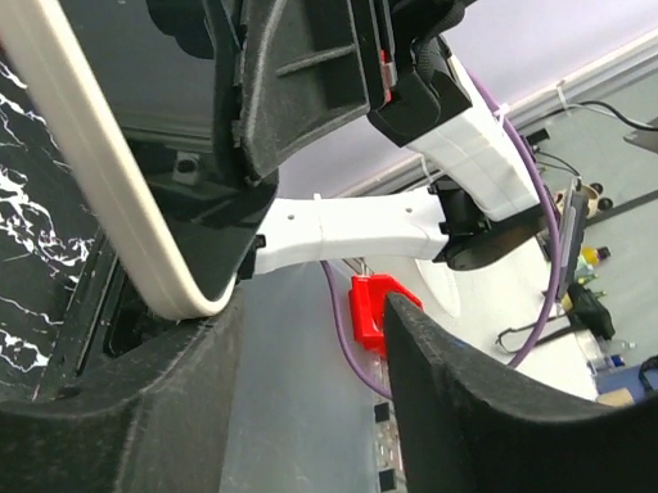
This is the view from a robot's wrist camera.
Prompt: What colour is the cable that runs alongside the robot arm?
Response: The cable is purple.

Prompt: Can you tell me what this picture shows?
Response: It shows a close-up, tilted view past dark gripper fingers of a white and black robot arm, with a cluttered work surface in the background.

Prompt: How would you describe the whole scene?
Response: A white robot arm with black joints reaches across the view, with dark gripper fingers in the foreground and a black surface with white marble-like veins on the left. Behind it are a pale wall, a bright red object and a white surface scattered with cables, bottles and other odds and ends. The whole view is tilted at an angle.

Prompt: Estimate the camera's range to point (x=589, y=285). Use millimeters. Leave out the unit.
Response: 2435

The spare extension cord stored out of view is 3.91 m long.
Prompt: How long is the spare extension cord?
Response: 3.91 m

